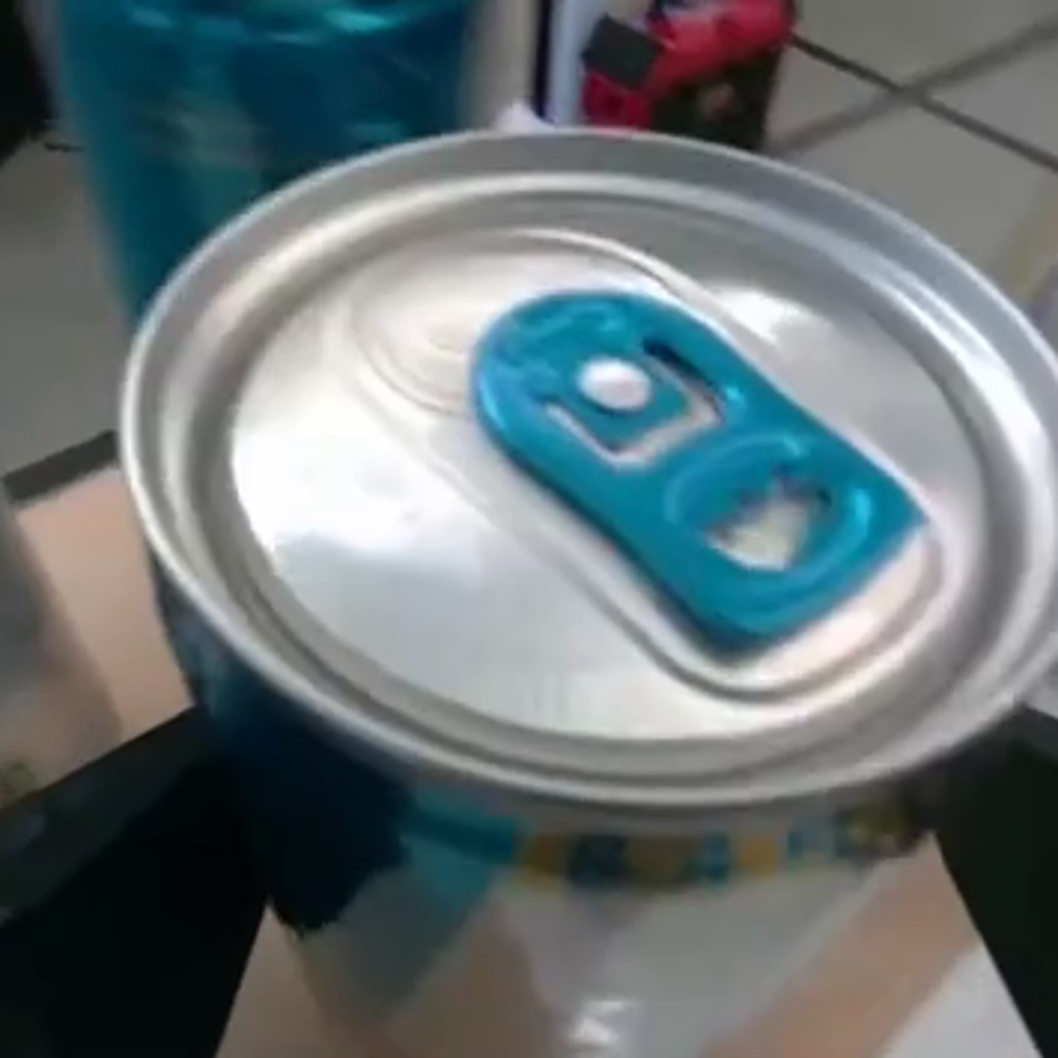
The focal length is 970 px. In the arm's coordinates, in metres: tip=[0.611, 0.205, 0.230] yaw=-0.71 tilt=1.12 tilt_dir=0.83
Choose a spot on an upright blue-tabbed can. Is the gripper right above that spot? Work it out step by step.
Upright blue-tabbed can: pixel (609, 567)
Spot straight below the gripper: (610, 713)
Offset right in the image ≈ -0.006 m
Offset up in the image ≈ -0.014 m, ignoring height (the point only appears above the landing spot because of the viewpoint)
Image right, in the arm's axes = (cos(yaw), sin(yaw)) = (cos(-0.71), sin(-0.71)) = (0.758, -0.652)
Image up, in the arm's axes = (-sin(yaw), cos(yaw)) = (0.652, 0.758)
Move = offset right × image right + offset up × image up = -0.006 × (0.758, -0.652) + (-0.014) × (0.652, 0.758) = (-0.014, -0.007) m
Goal = tip + move = (0.611, 0.205) + (-0.014, -0.007) = (0.597, 0.198) m
Distance to move = √((-0.014)² + (-0.007)²) = 0.016 m
Lined up (within 0.02 m)? 0.016 < 0.02, so yes
